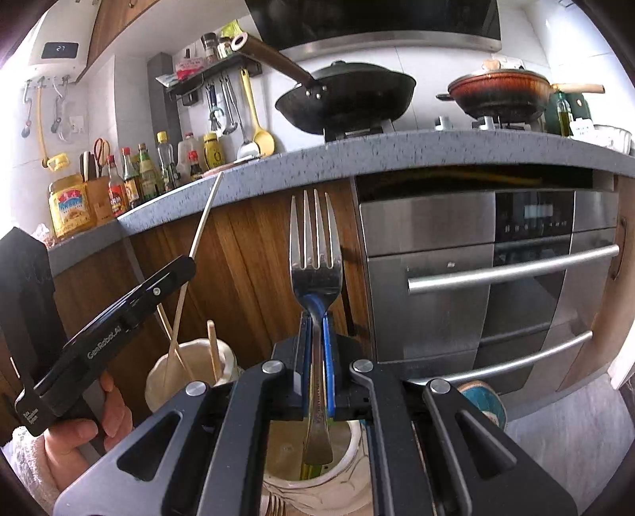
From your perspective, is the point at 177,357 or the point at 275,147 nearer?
the point at 177,357

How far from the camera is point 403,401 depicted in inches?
2.38

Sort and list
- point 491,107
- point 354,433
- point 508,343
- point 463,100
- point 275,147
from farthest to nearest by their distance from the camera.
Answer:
point 275,147
point 463,100
point 491,107
point 508,343
point 354,433

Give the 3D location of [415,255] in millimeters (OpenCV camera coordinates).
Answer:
(142, -7, 324)

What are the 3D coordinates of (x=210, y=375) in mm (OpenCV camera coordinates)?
(-91, 101, 183)

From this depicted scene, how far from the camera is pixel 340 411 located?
0.066 meters

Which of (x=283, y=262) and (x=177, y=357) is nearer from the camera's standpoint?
(x=177, y=357)

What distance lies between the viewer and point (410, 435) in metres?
0.048

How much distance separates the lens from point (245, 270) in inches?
15.26

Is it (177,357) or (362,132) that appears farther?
(362,132)

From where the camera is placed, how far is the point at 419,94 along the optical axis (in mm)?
663

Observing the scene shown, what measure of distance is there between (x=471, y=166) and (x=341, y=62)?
431mm

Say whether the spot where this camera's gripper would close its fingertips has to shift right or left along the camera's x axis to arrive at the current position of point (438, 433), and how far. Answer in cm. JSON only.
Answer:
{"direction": "right", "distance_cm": 3.3}

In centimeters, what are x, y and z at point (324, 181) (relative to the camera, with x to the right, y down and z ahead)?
(1.2, -10.4, 30.9)

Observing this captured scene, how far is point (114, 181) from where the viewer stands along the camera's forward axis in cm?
58.7

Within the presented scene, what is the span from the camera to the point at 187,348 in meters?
0.183

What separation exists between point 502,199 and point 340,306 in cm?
29.8

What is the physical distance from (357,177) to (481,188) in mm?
183

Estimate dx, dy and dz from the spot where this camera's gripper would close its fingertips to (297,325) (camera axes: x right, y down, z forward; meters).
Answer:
(-0.031, 0.077, 0.284)

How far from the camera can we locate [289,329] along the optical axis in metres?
0.421

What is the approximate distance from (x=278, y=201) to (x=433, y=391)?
30.9 cm

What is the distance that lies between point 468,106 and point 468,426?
0.717 meters

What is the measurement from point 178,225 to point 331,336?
0.385 meters

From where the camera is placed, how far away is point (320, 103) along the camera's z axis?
42.7 centimetres

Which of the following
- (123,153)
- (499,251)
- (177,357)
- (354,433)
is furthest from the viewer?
(123,153)

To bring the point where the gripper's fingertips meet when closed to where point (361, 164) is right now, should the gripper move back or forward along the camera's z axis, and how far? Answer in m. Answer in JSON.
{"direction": "forward", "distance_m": 0.135}

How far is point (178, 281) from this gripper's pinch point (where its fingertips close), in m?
0.103
